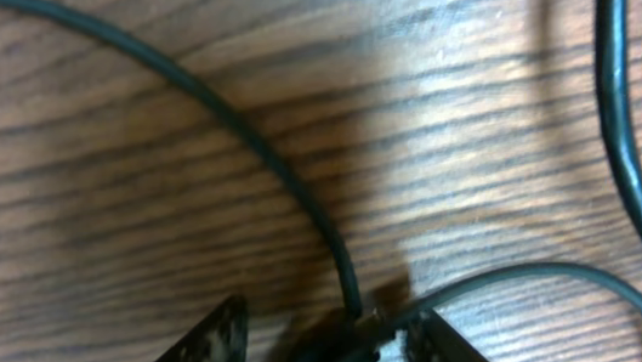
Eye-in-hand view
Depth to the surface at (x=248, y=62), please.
8.2 centimetres
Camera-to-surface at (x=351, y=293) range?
9.5 centimetres
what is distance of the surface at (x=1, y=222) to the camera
9.0 centimetres
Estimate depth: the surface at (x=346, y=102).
8.4 centimetres
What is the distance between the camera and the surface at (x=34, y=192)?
8.8 centimetres
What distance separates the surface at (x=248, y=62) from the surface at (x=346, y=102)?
2.2 centimetres
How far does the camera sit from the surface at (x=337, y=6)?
7.9 centimetres
